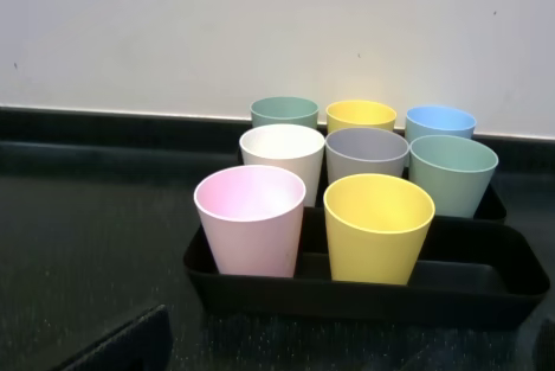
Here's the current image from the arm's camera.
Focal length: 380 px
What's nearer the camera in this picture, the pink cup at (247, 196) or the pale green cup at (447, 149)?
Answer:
The pink cup.
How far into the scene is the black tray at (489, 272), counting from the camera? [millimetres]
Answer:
340 millimetres.
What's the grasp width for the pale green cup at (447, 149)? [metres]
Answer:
0.069 metres.
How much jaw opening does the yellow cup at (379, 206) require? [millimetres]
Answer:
68 millimetres.
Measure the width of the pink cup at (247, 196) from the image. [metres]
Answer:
0.066 metres.
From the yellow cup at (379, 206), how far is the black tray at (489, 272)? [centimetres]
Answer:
12.2 centimetres.
